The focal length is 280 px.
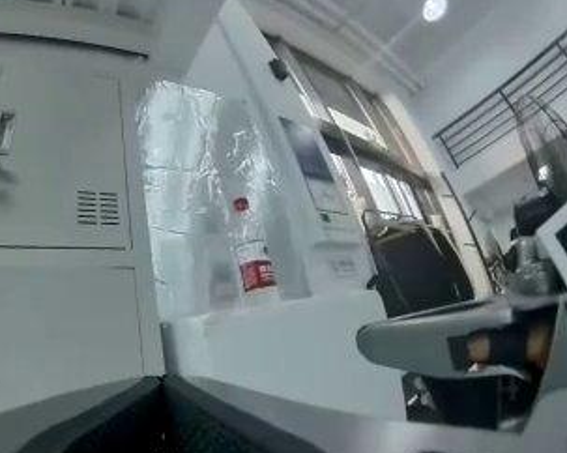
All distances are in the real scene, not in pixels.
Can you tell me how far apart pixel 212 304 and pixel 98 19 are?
1524 mm

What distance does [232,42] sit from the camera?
209.1cm

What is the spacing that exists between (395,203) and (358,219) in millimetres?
1857

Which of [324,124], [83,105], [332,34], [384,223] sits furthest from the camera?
[332,34]

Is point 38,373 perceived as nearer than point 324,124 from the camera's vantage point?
Yes

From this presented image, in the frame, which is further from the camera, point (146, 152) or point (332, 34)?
point (332, 34)

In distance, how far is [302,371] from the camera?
443mm

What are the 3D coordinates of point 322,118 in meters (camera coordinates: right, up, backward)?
(0.450, 1.117, -3.065)

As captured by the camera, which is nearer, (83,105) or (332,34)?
(83,105)

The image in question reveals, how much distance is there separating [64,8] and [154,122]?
1161 millimetres

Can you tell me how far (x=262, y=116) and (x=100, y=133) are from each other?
144.2 centimetres

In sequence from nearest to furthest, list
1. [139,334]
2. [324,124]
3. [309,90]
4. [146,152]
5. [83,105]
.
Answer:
[139,334], [83,105], [146,152], [324,124], [309,90]

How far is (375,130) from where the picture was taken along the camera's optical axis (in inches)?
175.96

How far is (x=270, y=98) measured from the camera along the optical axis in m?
1.932

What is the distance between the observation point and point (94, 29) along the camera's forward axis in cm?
102.1

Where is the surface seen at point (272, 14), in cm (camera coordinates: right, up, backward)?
(6.2, 284.9, -349.9)

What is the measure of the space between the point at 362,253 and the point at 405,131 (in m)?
4.451

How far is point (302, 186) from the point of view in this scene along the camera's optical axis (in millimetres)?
1643

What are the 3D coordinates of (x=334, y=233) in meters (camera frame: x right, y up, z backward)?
(0.279, -0.035, -1.652)

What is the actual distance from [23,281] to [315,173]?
169.3 centimetres

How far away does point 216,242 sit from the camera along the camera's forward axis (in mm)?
602

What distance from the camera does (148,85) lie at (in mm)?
681

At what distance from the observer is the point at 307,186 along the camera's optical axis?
5.494 feet
